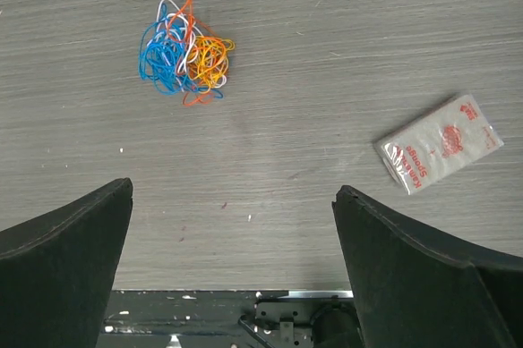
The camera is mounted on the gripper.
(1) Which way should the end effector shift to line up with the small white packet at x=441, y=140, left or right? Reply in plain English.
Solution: Right, judging by the image.
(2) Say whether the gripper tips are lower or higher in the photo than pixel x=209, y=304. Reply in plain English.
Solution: The gripper tips are higher in the photo.
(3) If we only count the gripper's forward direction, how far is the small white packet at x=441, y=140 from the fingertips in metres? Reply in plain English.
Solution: Approx. 0.172 meters.
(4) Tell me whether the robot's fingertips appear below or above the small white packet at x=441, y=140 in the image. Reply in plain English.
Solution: The robot's fingertips appear below the small white packet at x=441, y=140 in the image.
